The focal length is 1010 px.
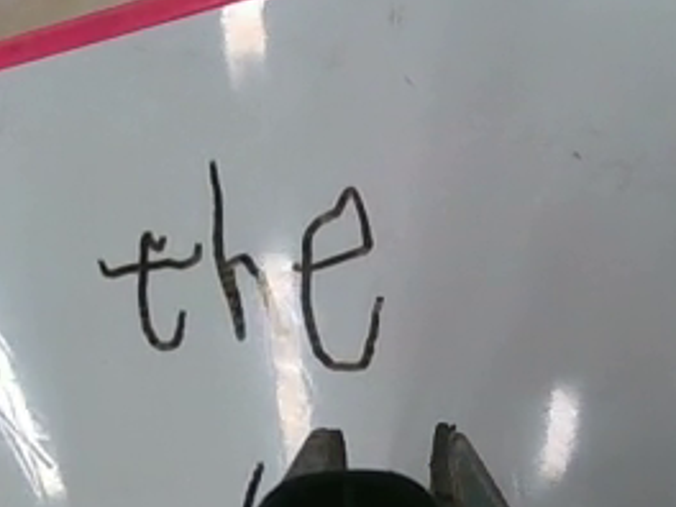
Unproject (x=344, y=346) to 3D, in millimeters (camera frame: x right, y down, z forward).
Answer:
(2, 20, 211)

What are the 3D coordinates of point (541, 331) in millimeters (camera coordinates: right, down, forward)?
(40, 15, 195)

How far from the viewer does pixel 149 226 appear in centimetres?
22.0

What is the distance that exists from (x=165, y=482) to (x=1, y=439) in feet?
0.141

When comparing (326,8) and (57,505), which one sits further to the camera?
(57,505)

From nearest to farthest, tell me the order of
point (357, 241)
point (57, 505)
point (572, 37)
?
point (572, 37)
point (357, 241)
point (57, 505)

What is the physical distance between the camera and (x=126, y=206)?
22.0 centimetres

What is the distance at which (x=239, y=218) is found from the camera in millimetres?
213

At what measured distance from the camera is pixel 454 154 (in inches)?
7.72

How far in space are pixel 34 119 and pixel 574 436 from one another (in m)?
0.133

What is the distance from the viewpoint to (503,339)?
0.651ft

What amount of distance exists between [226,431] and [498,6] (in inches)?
4.20

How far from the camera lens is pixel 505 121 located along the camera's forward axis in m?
0.192

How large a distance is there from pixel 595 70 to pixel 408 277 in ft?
0.179

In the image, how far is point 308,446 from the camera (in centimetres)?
13.9

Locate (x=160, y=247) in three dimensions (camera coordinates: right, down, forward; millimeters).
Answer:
(-38, -1, 220)

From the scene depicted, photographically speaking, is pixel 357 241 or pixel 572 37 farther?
pixel 357 241

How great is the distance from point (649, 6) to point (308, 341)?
0.311ft

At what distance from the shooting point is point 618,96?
0.604 ft

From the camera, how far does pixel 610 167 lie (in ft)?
0.612

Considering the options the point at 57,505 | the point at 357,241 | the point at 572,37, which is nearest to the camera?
the point at 572,37

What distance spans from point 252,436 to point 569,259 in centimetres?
8.0
